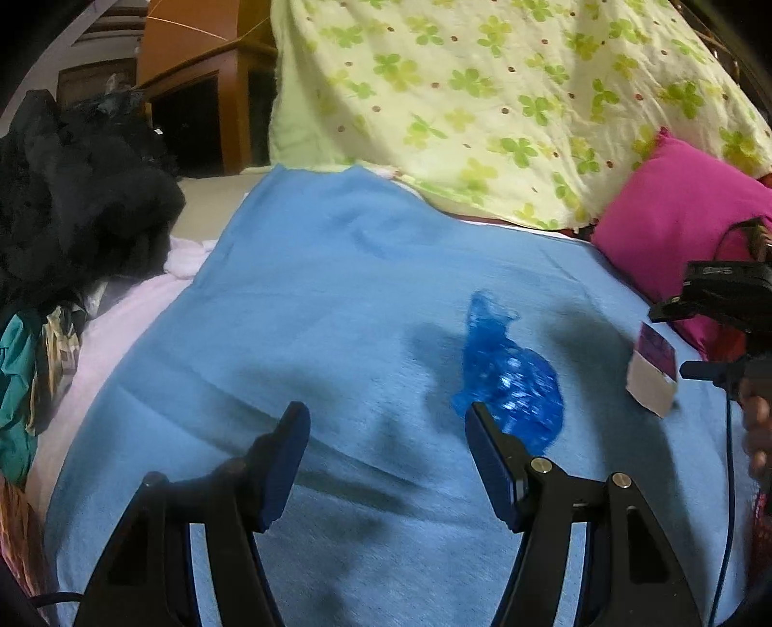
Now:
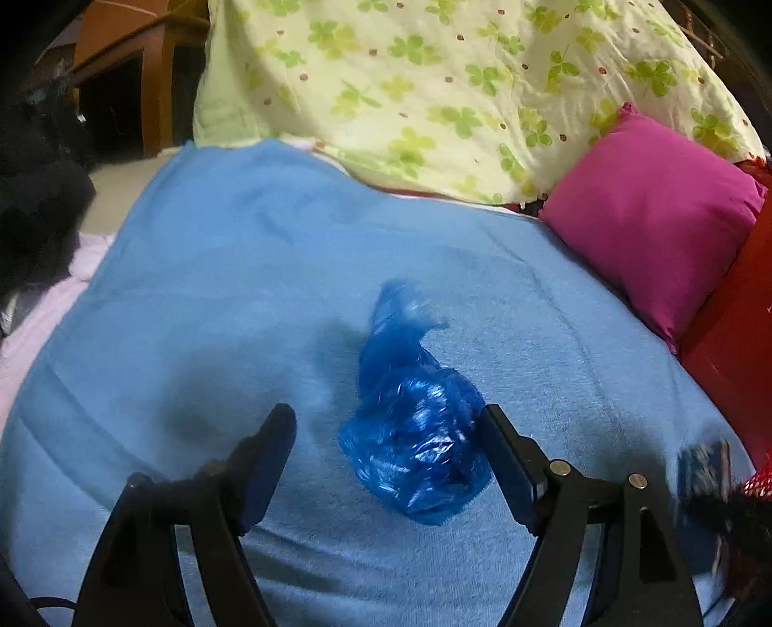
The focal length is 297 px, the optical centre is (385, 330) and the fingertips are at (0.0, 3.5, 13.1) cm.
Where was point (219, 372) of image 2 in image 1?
[337, 353]
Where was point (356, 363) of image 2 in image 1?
[456, 350]
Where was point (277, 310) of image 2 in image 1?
[382, 310]
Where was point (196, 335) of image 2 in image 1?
[311, 326]
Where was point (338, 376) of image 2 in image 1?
[441, 359]
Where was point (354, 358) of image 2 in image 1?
[452, 347]
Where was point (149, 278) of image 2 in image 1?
[255, 279]
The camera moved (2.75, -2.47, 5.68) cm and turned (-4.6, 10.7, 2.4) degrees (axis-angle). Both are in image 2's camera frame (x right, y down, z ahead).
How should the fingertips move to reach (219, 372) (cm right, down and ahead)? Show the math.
Match in image 1: (337, 353)
Lens distortion: too large to triangulate
Estimated depth ≈ 17.2 cm
Right of the camera ≈ -10.9 cm
Down from the camera ≈ 2.7 cm
Offset = (right, down, depth) − fingertips = (-10.9, 2.7, 17.2) − (0.0, 3.5, 13.1) = (-10.9, -0.8, 4.1) cm
Is that point where the fingertips would close? no
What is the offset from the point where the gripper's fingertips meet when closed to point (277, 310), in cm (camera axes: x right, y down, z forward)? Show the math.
Match in image 1: (382, 310)
Lens distortion: too large to triangulate
Estimated depth ≈ 22.0 cm
Right of the camera ≈ -8.4 cm
Down from the camera ≈ -1.5 cm
Offset = (right, down, depth) − fingertips = (-8.4, -1.5, 22.0) − (0.0, 3.5, 13.1) = (-8.4, -5.0, 8.9) cm
Is that point where the fingertips would close? no
